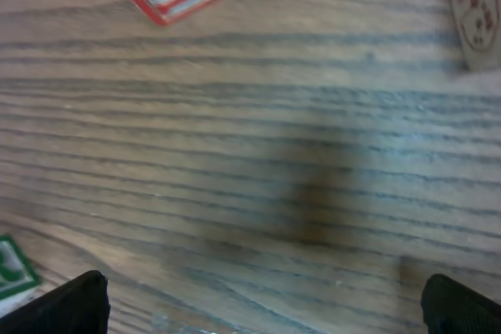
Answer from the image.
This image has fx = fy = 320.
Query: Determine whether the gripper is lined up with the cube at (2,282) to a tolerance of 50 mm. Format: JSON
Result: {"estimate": false}
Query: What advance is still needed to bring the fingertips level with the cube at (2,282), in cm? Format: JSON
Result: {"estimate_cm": 2.6}
